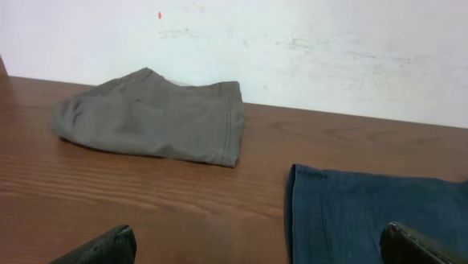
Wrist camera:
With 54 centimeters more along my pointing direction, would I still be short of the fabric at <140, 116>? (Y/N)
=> N
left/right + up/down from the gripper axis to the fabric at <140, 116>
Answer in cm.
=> 19.6 to the left / 7.3 down
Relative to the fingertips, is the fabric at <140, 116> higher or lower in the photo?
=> higher
